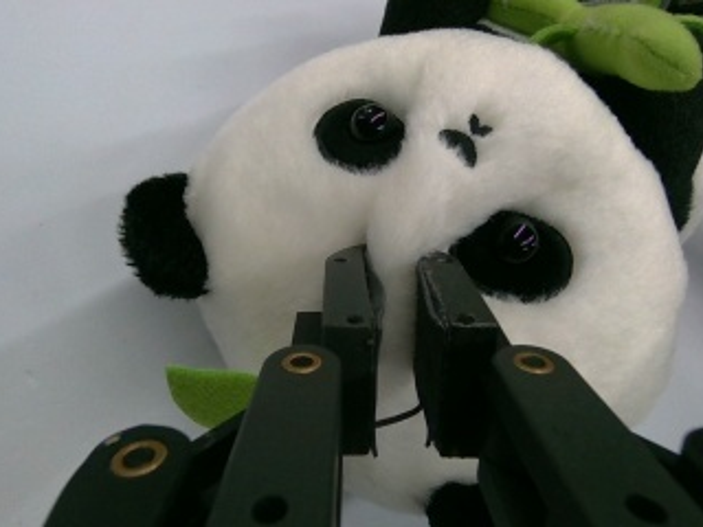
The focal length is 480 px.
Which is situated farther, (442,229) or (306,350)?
(442,229)

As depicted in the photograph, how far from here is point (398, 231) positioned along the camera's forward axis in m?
0.10

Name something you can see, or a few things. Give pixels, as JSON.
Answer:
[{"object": "eyes", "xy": [517, 260]}]

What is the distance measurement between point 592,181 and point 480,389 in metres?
0.07

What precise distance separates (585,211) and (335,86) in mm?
66

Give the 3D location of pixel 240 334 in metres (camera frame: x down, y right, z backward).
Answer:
(0.019, -0.030, -0.129)

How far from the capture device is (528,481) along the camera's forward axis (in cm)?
6.8

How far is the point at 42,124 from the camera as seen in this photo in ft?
0.55

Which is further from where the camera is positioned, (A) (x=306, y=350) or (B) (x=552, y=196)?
(B) (x=552, y=196)

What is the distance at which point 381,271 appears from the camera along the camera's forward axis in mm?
102

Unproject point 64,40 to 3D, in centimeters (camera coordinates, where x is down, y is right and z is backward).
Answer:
(-9.0, -11.6, -19.0)

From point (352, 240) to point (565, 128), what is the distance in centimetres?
6.3

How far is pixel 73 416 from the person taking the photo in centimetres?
12.6

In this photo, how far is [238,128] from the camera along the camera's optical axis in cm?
11.6

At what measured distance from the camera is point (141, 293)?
0.15 metres

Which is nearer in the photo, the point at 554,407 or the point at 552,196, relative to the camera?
the point at 554,407

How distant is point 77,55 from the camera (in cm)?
18.9

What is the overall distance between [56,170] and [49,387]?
0.07 m
